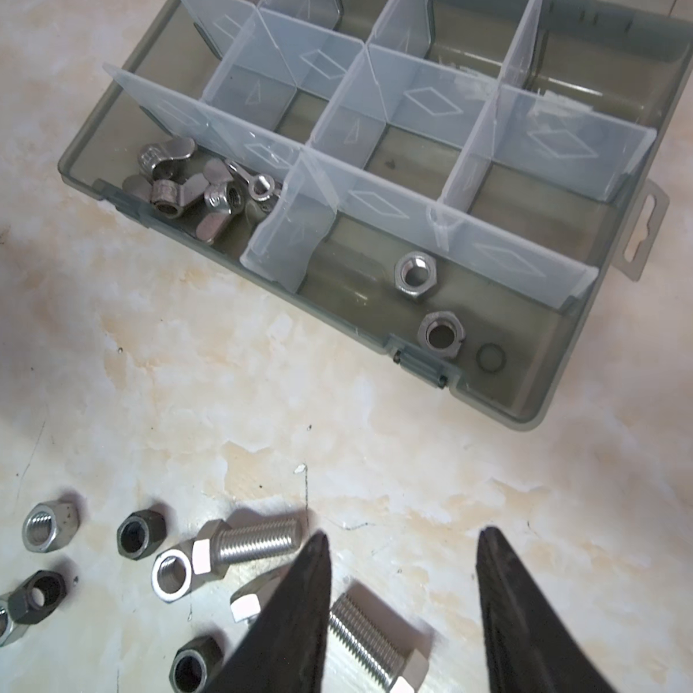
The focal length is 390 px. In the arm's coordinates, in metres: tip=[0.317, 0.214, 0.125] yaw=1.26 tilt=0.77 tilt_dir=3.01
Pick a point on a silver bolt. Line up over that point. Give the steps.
Silver bolt: pixel (397, 670)
Going straight down, the gripper lands at: (436, 499)
Gap right in the picture ≈ -0.017 m
Gap up in the picture ≈ -0.064 m
Picture right, in the arm's axes = (cos(yaw), sin(yaw)) = (cos(1.26), sin(1.26)) = (0.306, 0.952)
Picture up, in the arm's axes = (-sin(yaw), cos(yaw)) = (-0.952, 0.306)
Move = gap right × picture right + gap up × picture up = -0.017 × (0.306, 0.952) + (-0.064) × (-0.952, 0.306) = (0.056, -0.036) m
Target = tip + move = (0.317, 0.214) + (0.056, -0.036) = (0.373, 0.178) m
Length of the move = √(0.056² + (-0.036)²) = 0.067 m
Lined up already (within 0.02 m)? 0.067 ≥ 0.02, so no
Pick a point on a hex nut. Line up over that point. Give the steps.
Hex nut: pixel (51, 525)
Going straight down, the gripper lands at: (436, 499)
Gap right in the picture ≈ -0.224 m
Gap up in the picture ≈ -0.016 m
Picture right, in the arm's axes = (cos(yaw), sin(yaw)) = (cos(1.26), sin(1.26)) = (0.306, 0.952)
Picture up, in the arm's axes = (-sin(yaw), cos(yaw)) = (-0.952, 0.306)
Move = gap right × picture right + gap up × picture up = -0.224 × (0.306, 0.952) + (-0.016) × (-0.952, 0.306) = (-0.053, -0.218) m
Target = tip + move = (0.317, 0.214) + (-0.053, -0.218) = (0.264, -0.004) m
Length of the move = √((-0.053)² + (-0.218)²) = 0.224 m
Lined up already (within 0.02 m)? 0.224 ≥ 0.02, so no
